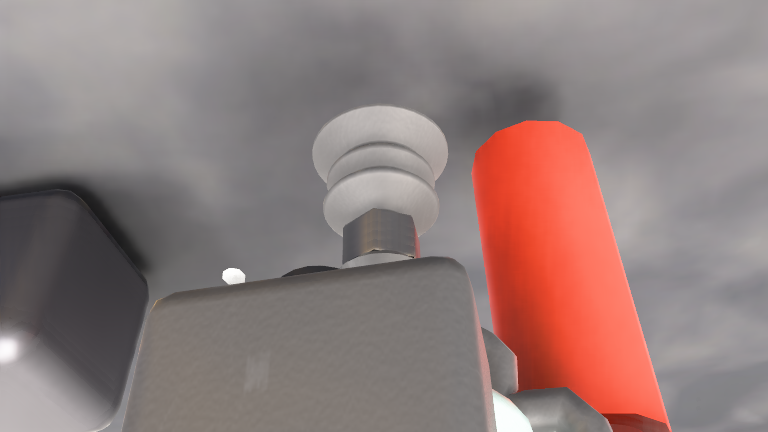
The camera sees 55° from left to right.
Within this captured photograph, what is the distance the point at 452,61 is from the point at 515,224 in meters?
0.046

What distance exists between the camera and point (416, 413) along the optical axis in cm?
5.7

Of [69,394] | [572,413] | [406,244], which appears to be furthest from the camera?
[69,394]

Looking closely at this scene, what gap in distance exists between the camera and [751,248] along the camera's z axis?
0.220 metres

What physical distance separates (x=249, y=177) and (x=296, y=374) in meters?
0.135

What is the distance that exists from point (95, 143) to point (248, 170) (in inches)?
1.49

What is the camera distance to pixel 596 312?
122 mm

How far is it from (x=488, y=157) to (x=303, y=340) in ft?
0.317

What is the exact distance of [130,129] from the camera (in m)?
0.178

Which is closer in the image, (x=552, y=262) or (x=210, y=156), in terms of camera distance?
(x=552, y=262)

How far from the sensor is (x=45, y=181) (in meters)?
0.191

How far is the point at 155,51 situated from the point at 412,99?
59 mm

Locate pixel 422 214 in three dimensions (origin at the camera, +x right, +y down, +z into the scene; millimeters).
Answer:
(7, 0, 125)

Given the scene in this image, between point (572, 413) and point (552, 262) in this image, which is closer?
point (572, 413)

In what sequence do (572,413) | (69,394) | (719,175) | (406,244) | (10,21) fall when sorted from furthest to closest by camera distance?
(719,175)
(69,394)
(10,21)
(406,244)
(572,413)

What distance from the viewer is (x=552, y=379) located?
0.380 feet

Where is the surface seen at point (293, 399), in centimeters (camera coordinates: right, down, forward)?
(-0.7, 1.5, 6.0)

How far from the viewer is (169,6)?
15.2 cm

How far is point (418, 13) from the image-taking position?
155mm

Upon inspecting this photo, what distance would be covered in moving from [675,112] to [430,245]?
0.076m

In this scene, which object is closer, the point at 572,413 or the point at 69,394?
the point at 572,413

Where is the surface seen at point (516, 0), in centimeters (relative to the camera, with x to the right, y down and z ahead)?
(2.8, -4.5, 15.3)

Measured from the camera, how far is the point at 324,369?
0.062 metres
